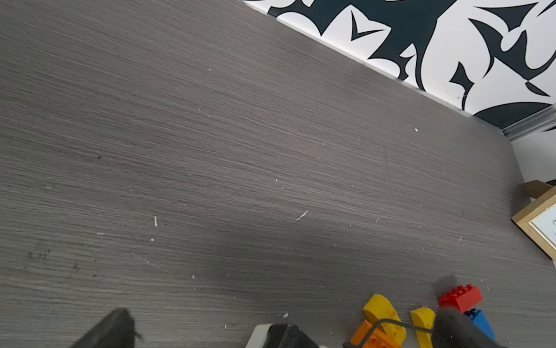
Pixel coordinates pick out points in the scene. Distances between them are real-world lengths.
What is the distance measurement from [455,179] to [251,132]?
1.492ft

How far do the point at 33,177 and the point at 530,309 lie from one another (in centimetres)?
80.3

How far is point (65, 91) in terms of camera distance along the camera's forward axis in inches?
13.35

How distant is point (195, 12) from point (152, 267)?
0.36 meters

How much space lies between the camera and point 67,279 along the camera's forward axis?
0.937 ft

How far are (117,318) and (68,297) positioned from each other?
0.24 metres

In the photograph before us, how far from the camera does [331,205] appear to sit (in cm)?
46.4

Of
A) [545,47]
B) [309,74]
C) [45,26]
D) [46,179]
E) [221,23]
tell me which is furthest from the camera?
[545,47]

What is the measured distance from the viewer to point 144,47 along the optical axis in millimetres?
407

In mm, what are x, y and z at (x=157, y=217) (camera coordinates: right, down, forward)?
(-129, 42, 340)

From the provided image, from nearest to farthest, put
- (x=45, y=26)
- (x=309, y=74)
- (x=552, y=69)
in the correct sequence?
(x=45, y=26) < (x=309, y=74) < (x=552, y=69)

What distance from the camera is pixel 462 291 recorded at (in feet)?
1.62

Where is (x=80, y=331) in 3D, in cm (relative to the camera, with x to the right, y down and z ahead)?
(-17.0, 12.5, 27.8)

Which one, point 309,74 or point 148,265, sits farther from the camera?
point 309,74

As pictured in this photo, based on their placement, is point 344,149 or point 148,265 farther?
point 344,149

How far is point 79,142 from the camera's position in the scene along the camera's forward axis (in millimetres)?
328

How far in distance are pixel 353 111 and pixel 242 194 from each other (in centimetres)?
28.4

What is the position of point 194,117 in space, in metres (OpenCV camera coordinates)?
(-0.109, -0.071, 0.405)

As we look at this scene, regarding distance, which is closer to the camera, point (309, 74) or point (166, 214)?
point (166, 214)

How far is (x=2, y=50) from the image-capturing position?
1.059 feet

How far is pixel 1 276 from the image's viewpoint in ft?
0.87

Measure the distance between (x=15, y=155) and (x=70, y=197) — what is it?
0.06 metres

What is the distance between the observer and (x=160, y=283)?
1.052 feet
